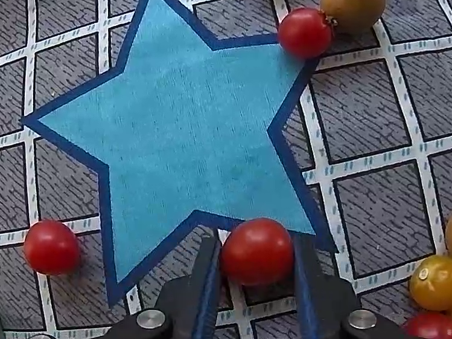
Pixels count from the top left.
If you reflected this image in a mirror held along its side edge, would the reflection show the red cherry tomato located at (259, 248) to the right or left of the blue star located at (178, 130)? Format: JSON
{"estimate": "left"}
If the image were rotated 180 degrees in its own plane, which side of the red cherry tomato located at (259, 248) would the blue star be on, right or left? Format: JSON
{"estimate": "right"}
